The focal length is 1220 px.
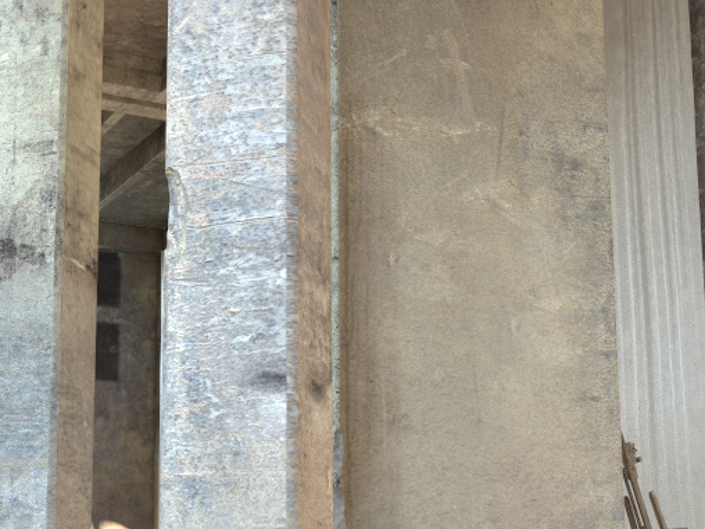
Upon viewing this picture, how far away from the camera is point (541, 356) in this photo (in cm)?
403

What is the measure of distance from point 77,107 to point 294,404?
2345 millimetres

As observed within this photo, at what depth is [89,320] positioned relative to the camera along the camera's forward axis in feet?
15.0

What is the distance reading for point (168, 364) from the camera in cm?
276

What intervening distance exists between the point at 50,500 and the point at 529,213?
1925mm

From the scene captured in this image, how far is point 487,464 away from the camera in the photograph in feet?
12.6

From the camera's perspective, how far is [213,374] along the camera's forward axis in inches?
107

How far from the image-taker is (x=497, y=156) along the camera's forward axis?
411 centimetres

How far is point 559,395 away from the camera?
4.03 metres

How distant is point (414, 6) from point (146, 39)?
50.6 feet

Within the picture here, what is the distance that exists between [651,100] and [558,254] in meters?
11.2

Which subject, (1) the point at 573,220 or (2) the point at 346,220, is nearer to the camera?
(2) the point at 346,220

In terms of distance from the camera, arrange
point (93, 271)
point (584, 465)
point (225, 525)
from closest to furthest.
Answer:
point (225, 525) < point (584, 465) < point (93, 271)

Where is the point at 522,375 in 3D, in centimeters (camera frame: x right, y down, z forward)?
(55, 36, 397)

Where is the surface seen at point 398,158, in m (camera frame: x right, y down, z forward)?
(0.14, -0.33, 3.91)

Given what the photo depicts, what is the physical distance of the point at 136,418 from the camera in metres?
28.0

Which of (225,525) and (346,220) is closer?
(225,525)

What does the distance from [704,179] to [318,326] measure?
12038mm

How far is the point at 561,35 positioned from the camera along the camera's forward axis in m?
4.37

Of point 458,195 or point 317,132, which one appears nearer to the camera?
point 317,132

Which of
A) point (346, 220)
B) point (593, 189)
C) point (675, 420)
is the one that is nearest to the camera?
point (346, 220)

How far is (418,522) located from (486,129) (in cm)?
132

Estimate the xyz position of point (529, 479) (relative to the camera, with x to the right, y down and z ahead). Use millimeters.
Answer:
(563, 687, 3898)
